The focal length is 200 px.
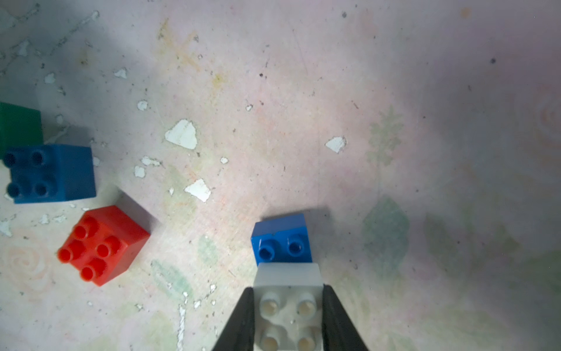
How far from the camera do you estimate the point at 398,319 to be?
134mm

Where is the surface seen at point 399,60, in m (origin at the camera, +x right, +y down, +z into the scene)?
(0.075, -0.071, 0.126)

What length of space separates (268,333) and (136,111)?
147mm

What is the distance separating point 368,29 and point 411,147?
0.08 meters

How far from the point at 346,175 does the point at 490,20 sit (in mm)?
125

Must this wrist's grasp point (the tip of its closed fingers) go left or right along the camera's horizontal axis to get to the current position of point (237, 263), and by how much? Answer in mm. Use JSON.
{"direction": "left", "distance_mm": 31}

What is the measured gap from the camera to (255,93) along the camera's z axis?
12.9 cm

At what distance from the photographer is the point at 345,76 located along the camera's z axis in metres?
0.13

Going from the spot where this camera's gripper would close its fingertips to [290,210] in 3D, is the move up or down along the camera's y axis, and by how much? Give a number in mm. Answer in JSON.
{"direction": "up", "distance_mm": 32}

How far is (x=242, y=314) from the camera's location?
0.07 metres

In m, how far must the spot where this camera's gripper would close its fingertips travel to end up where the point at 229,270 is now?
0.06

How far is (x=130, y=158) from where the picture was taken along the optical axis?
134mm

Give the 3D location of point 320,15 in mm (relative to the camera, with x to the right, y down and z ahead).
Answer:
(25, -98, 126)

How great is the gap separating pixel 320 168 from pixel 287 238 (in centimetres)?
4.9

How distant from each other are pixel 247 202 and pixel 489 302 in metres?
0.17

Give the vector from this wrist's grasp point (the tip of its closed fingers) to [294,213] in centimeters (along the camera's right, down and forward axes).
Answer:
(0.8, -3.0, 3.7)

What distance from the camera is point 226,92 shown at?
130mm

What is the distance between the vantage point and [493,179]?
128mm

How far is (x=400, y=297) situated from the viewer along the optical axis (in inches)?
5.26

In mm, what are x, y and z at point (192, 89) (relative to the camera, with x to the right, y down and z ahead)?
(-59, -56, 131)

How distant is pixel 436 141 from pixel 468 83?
0.127 ft

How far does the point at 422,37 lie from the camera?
0.12 metres
